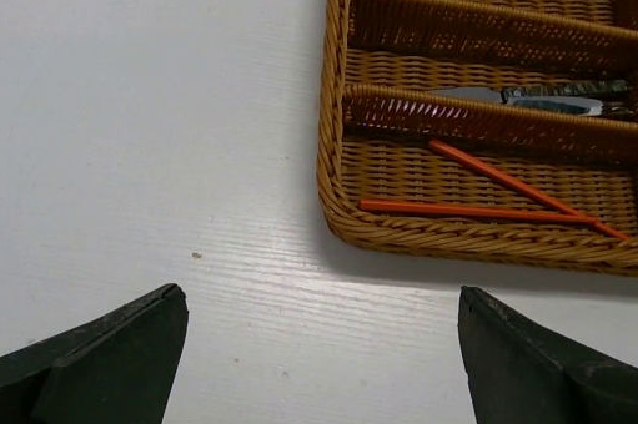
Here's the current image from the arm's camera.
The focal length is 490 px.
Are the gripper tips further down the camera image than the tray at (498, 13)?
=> yes
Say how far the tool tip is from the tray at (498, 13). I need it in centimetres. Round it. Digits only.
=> 32
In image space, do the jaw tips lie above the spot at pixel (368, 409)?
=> yes
